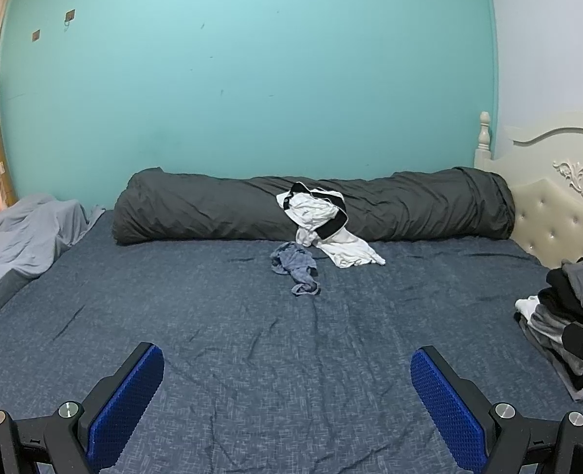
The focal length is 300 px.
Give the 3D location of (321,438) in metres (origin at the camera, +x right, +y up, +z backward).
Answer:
(0.054, -0.343, -0.428)

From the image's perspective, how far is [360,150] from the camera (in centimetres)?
131.1

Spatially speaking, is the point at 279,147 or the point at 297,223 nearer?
the point at 297,223

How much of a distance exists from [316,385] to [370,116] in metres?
1.146

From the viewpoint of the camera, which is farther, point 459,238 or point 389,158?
point 389,158

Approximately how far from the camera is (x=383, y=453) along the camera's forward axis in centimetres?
39.3

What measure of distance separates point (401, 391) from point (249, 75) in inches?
50.23

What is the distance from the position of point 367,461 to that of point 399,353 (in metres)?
0.277

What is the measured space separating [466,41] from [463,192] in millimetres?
826

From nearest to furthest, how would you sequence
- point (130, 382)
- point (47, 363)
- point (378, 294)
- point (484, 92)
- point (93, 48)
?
point (130, 382), point (47, 363), point (378, 294), point (93, 48), point (484, 92)

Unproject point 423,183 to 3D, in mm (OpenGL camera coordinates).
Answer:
(568, 237, -1198)

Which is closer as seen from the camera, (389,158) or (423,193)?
(423,193)

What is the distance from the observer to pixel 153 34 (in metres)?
1.054

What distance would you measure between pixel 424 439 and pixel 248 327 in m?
0.466

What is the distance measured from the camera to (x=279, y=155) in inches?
51.63

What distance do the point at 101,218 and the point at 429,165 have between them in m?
1.629

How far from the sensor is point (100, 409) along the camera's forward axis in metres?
0.062

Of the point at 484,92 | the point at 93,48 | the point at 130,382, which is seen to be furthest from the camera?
the point at 484,92

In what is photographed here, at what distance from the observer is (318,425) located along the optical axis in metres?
0.453

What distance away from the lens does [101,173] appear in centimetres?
128.4

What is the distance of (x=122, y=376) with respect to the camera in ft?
0.260

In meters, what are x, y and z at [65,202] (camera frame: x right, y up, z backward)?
(-1.083, 0.183, -1.138)

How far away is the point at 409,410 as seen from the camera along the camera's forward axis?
467 mm
